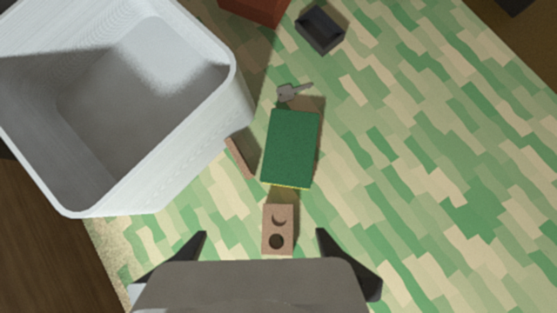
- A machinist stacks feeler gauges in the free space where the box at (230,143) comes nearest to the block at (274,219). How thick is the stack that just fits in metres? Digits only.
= 0.04
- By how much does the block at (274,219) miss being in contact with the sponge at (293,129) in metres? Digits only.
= 0.02
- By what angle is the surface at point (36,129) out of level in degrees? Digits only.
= 90
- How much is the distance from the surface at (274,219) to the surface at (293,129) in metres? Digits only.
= 0.13
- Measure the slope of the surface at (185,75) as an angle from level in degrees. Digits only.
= 0
